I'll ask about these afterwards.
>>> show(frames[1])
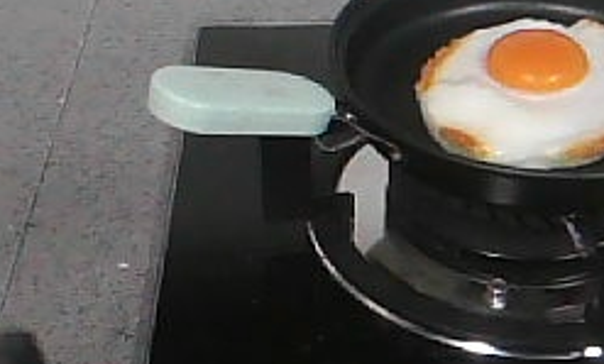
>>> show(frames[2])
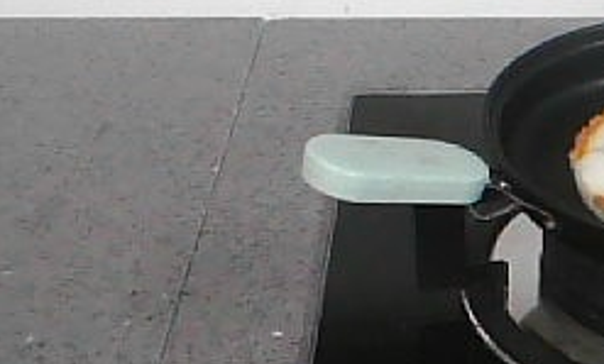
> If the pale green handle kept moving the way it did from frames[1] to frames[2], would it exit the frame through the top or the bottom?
the bottom
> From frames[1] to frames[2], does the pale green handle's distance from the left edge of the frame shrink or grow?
grow
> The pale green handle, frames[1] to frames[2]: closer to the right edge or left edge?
right edge
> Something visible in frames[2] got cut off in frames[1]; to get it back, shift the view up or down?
up
